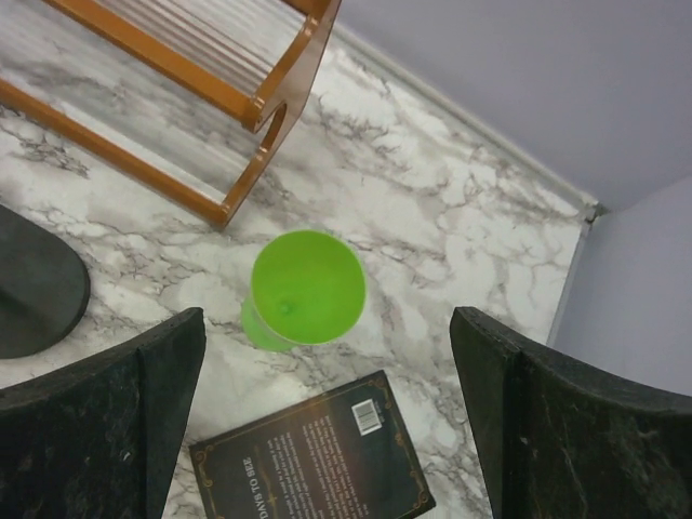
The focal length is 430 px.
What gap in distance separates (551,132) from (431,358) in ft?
1.155

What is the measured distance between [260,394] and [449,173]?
0.363 meters

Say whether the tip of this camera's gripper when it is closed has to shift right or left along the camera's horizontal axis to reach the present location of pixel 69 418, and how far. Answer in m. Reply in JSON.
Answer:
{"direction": "left", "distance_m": 0.041}

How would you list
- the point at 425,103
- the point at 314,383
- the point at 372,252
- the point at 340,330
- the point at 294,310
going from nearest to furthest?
1. the point at 340,330
2. the point at 294,310
3. the point at 314,383
4. the point at 372,252
5. the point at 425,103

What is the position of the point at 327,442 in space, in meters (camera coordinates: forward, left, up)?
(0.425, 0.021, -0.182)

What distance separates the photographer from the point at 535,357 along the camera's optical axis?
0.312 feet

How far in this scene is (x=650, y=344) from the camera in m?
0.459

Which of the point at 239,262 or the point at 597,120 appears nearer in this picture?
the point at 239,262

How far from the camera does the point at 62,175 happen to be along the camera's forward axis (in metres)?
0.423

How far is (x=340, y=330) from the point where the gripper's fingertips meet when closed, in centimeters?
16.2

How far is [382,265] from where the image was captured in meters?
0.502

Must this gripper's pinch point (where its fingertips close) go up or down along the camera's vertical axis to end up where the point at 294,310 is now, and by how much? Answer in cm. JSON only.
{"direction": "down", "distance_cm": 2.8}

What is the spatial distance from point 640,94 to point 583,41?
0.094 meters

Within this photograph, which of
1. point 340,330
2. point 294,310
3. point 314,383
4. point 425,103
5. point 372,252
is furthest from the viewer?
point 425,103

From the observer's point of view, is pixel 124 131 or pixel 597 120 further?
pixel 597 120

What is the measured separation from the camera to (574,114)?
53.9cm

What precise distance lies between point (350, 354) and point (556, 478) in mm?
393

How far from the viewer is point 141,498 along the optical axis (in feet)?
0.324

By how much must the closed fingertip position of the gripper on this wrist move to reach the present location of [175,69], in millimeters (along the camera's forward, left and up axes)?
(169, 123, 163)

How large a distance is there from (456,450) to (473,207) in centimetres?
30.0

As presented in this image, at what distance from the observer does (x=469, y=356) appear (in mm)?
127

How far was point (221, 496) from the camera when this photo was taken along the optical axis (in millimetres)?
386

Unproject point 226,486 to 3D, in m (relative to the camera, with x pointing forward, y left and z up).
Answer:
(0.389, 0.112, -0.207)

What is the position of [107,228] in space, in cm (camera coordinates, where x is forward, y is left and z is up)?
(42.4, 24.1, 3.3)

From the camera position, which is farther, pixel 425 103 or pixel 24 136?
pixel 425 103

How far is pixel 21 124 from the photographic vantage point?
1.391ft

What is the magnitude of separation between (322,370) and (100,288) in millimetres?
235
